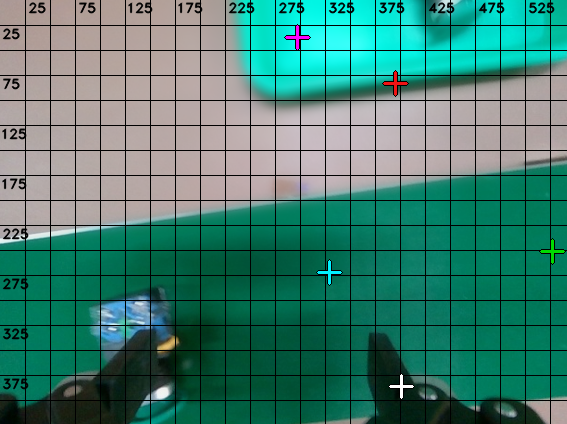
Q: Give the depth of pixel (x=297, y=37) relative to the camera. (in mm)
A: 284
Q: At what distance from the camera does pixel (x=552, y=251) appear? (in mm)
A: 217
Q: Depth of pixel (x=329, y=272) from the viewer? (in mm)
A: 226
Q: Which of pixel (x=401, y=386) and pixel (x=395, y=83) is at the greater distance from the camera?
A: pixel (x=395, y=83)
